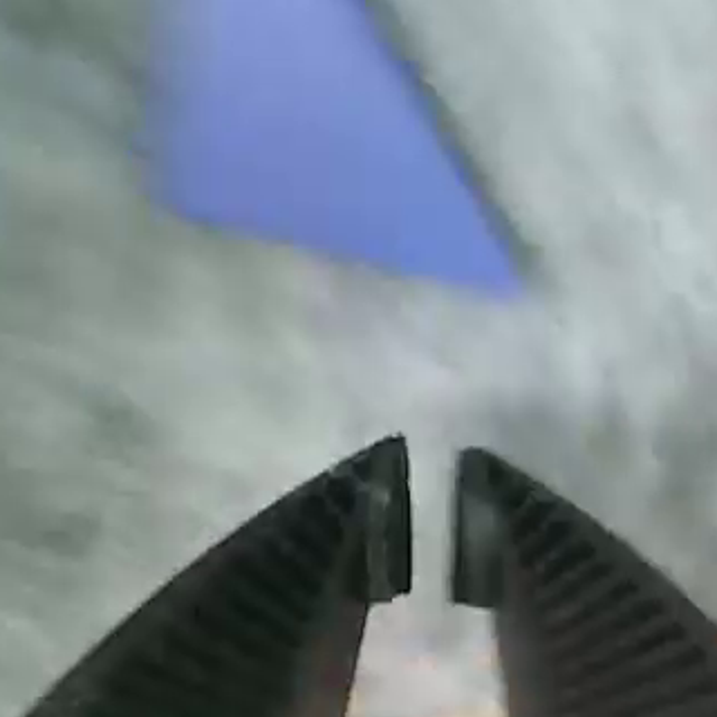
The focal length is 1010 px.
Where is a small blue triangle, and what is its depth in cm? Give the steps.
Pixel: (296, 131)
Opposite edges: (153, 150), (373, 16)
Size in the image = √((373 - 153)² + (150 - 16)²) = 258 px
True size ≈ 3.4 cm
Distance = focal length × true size / size in the image = 1010 × 3.4 / 258 = 13.3 cm
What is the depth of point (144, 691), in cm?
8.5
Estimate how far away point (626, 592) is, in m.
0.100
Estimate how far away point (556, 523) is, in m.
0.111
